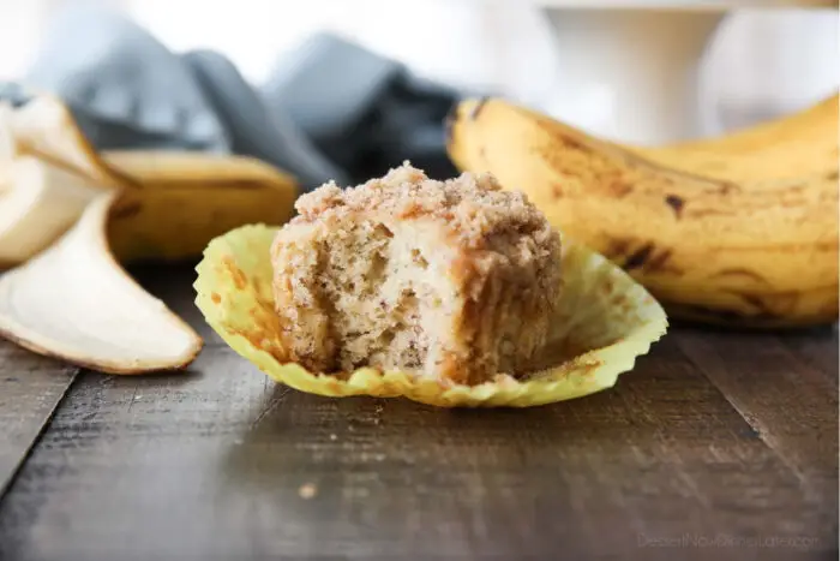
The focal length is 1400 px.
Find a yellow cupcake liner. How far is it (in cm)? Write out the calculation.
Location: (569, 358)
Opposite edges: (202, 311), (655, 340)
Apparent size = √((655 - 202)² + (340 - 311)²) = 454 px
Real size ≈ 11.7 cm
Depth = focal length × real size / apparent size = 1400 × 11.7 / 454 = 36.1 cm
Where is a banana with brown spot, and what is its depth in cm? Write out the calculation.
Location: (678, 214)
Opposite edges: (451, 131), (837, 268)
Apparent size = √((837 - 451)² + (268 - 131)²) = 410 px
Real size ≈ 11.5 cm
Depth = focal length × real size / apparent size = 1400 × 11.5 / 410 = 39.3 cm
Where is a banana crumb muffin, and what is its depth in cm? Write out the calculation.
Location: (415, 278)
Opposite edges: (274, 275), (559, 278)
Apparent size = √((559 - 274)² + (278 - 275)²) = 285 px
Real size ≈ 7.0 cm
Depth = focal length × real size / apparent size = 1400 × 7.0 / 285 = 34.4 cm
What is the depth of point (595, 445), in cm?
32.3
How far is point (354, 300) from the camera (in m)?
0.350
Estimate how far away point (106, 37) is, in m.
0.526
